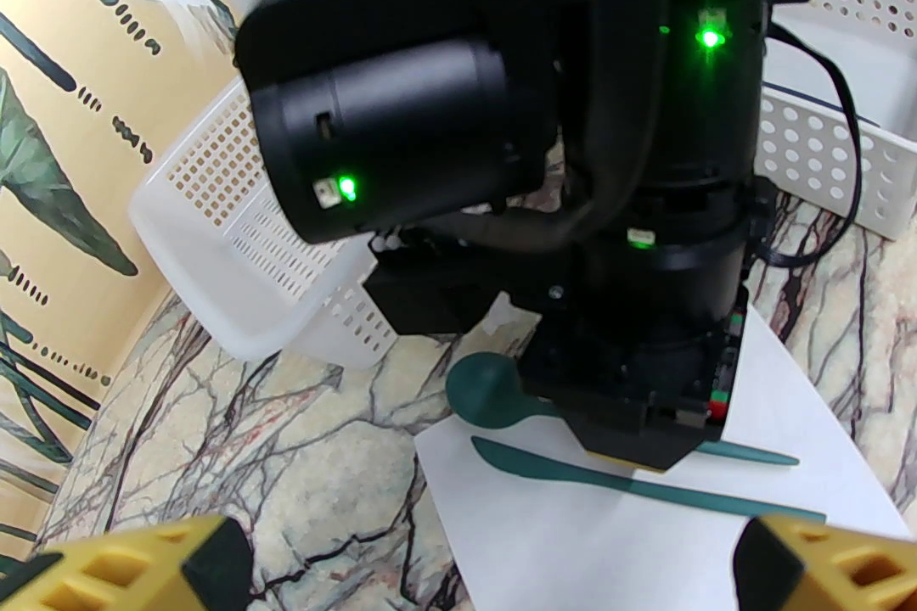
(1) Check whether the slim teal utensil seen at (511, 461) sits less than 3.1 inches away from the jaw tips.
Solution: no
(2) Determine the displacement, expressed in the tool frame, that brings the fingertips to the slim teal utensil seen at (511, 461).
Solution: 0.8 inches to the right, then 5.2 inches down, then 5.8 inches forward
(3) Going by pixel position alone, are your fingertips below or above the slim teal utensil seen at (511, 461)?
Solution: below
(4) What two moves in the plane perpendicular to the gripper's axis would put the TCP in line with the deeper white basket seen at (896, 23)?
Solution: 12.8 inches to the right, then 4.5 inches up
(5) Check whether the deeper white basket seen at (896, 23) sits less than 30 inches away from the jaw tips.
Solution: yes
